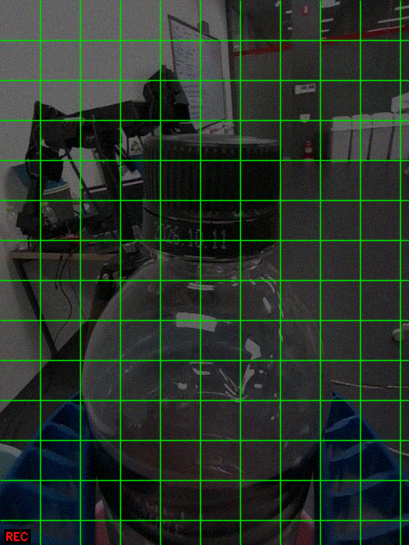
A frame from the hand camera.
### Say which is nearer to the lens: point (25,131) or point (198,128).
point (25,131)

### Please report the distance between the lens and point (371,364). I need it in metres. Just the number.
1.66

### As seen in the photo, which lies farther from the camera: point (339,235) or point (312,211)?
point (312,211)

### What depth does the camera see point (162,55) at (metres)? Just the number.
3.06

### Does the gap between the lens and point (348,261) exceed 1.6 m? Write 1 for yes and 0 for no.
1

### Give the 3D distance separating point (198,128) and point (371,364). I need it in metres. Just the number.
2.65

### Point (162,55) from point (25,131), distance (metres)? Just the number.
2.04

